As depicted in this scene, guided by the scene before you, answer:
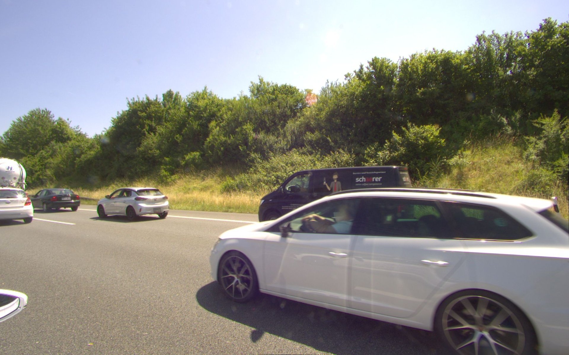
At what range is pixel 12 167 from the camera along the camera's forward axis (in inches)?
919

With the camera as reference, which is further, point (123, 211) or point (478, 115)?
point (478, 115)

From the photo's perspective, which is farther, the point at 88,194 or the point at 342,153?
the point at 88,194

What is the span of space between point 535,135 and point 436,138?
588cm

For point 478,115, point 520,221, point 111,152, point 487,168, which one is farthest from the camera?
point 111,152

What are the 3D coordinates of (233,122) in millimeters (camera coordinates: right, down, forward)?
(-5320, -6041, 30372)

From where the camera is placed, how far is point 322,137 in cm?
2313

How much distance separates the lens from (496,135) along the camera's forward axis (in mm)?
17822

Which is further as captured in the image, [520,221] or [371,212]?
[371,212]

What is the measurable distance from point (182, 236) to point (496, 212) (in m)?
7.87

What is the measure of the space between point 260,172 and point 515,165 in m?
17.2

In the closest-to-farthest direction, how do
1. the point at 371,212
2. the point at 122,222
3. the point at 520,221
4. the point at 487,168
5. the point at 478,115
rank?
1. the point at 520,221
2. the point at 371,212
3. the point at 122,222
4. the point at 487,168
5. the point at 478,115

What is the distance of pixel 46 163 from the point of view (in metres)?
48.9

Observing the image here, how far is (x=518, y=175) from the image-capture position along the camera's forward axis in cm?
1476

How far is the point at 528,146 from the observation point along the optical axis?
16079 millimetres

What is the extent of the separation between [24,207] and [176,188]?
15180 mm

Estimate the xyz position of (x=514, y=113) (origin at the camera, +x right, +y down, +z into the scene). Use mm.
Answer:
(15095, -4431, 19150)

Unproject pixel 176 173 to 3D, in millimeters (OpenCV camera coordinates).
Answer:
(-11400, -936, 30677)

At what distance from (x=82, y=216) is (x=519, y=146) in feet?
78.2

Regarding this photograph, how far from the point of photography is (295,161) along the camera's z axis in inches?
855

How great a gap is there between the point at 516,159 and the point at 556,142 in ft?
5.95

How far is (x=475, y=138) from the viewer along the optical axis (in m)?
18.7

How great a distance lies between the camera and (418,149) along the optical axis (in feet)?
57.0
